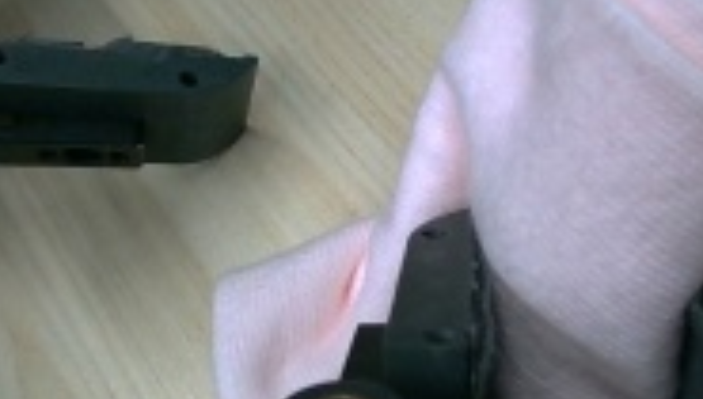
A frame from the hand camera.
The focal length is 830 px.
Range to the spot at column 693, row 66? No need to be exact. Its depth is about 7 centimetres.
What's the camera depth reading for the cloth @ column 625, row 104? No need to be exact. 7 centimetres.
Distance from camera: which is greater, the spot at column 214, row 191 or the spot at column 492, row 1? That would be the spot at column 214, row 191.
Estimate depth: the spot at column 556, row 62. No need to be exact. Roughly 8 centimetres from the viewpoint.
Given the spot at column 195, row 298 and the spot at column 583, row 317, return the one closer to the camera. the spot at column 583, row 317
